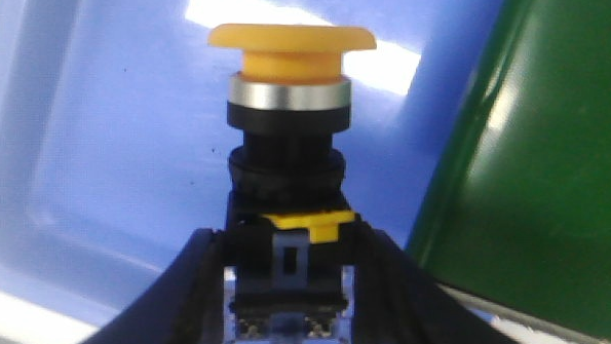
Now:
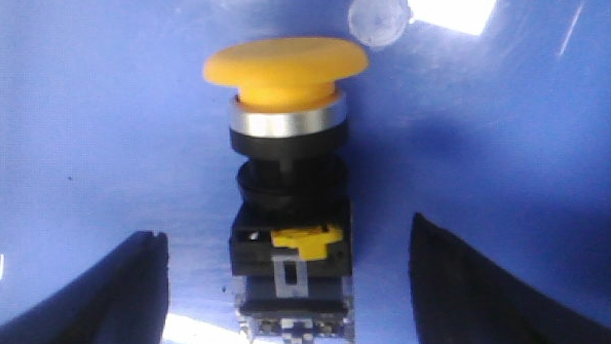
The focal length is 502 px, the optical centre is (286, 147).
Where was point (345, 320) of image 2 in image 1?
moved
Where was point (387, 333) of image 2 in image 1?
hidden
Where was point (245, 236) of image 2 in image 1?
moved
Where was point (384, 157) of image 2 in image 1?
hidden
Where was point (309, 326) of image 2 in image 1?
moved
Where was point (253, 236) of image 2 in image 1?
moved
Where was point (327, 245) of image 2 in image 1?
moved
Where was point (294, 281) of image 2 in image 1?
moved
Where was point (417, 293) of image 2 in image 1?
on the gripper
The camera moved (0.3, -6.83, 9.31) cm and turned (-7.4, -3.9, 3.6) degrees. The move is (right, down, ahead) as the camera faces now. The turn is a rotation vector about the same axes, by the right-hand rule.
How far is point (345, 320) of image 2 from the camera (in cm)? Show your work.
Match in image 1: it moved, so can't triangulate
Depth ≈ 12.6 cm
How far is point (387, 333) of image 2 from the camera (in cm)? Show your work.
Match in image 1: hidden, so can't triangulate
Depth ≈ 16.1 cm
